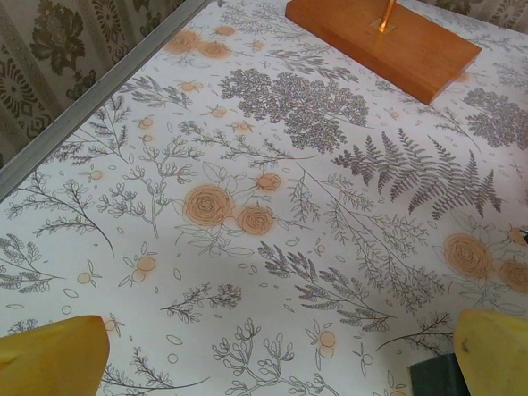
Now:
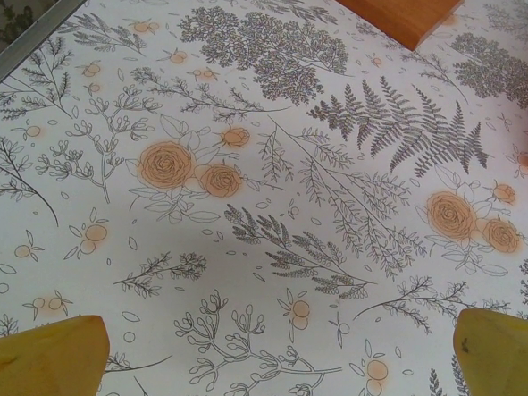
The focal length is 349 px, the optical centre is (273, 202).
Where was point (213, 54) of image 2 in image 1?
[249, 109]
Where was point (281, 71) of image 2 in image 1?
[309, 123]
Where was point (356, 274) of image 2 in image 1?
[378, 309]
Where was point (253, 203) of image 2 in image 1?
[283, 241]
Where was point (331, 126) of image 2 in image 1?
[354, 172]
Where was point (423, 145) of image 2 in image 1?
[439, 190]
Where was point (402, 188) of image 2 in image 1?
[420, 229]
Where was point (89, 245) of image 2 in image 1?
[140, 274]
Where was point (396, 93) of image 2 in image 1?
[413, 143]
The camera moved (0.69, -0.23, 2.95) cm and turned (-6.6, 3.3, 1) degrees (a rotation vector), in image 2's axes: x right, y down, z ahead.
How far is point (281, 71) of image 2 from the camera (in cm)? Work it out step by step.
In image 1: (309, 123)
Lens distortion: small
Without the rotation = (309, 123) rotated by (6.6, -3.3, -1) degrees = (288, 79)
Shift in y = 79 − 71 = 8 px, too small to triangulate
Depth ≈ 30.5 cm
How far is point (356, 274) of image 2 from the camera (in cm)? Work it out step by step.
In image 1: (378, 309)
Lens distortion: small
Without the rotation = (378, 309) rotated by (6.6, -3.3, -1) degrees = (355, 263)
Shift in y = 263 − 274 = -11 px
Pixels from centre = 263 − 202 = 61 px
Depth = (focal length × move down − pixels from centre × move ahead) ÷ shift = (349 × (-0.23) − 61 × 2.95) ÷ (-11) = (-80.27 − 179.95) ÷ (-11) = -260.22 ÷ (-11) = 23.7 cm
